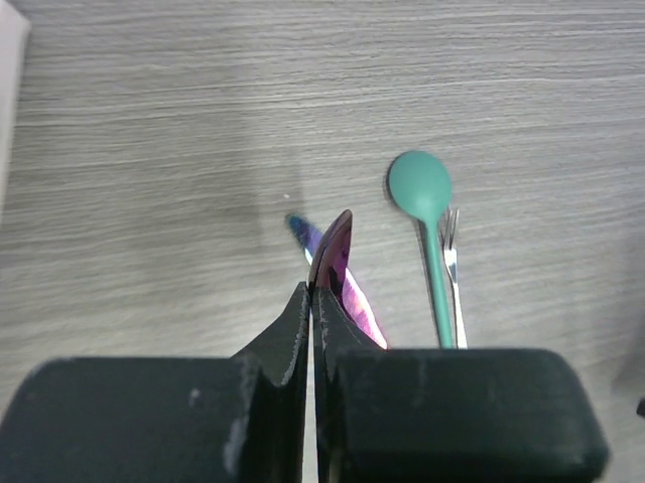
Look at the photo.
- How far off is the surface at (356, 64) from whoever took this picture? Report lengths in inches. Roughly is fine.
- 10 inches
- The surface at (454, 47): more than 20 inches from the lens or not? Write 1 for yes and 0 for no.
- 0
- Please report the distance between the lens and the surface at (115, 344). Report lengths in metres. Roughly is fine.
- 0.23 metres
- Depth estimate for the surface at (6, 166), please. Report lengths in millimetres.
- 207 millimetres
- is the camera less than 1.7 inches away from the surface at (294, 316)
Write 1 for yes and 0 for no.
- 0
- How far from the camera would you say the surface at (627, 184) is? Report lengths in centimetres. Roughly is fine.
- 30 centimetres
